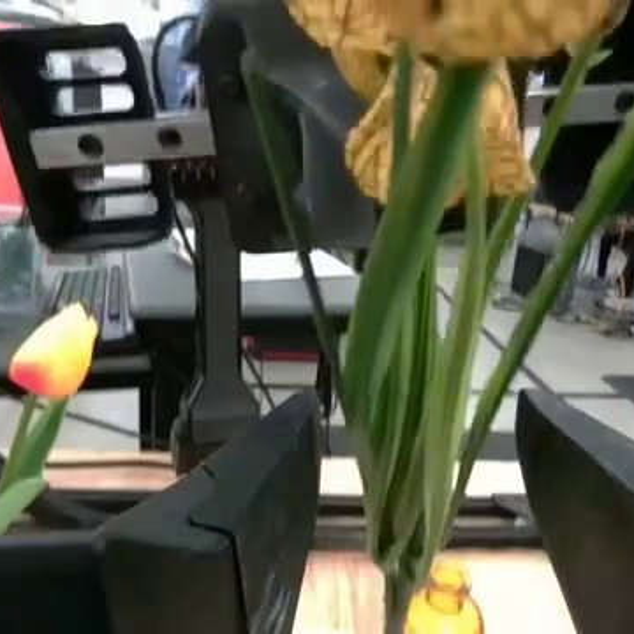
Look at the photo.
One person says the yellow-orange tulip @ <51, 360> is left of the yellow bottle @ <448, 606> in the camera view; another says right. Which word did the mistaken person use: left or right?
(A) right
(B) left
A

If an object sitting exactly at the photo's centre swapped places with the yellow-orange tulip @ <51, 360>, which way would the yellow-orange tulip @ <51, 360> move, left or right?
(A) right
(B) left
A

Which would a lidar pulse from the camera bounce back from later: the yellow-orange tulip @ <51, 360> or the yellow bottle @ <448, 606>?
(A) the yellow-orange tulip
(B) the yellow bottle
B

